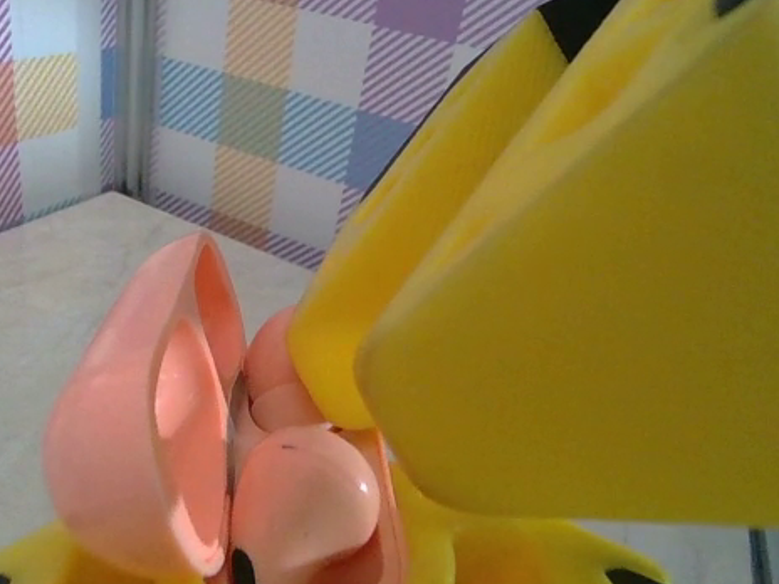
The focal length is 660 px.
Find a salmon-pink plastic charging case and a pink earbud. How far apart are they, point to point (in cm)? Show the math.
Salmon-pink plastic charging case: pixel (135, 443), depth ≈ 5.2 cm
Pink earbud: pixel (306, 494), depth ≈ 6.5 cm
Offset across the image ≈ 1.6 cm
Depth offset = 6.5 - 5.2 = 1.3 cm
Straight-line distance = sqrt(offset across the image^2 + depth offset^2) = sqrt(1.6^2 + 1.3^2) = 2.1 cm
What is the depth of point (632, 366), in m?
0.040
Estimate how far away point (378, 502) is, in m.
0.069
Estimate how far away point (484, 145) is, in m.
0.091
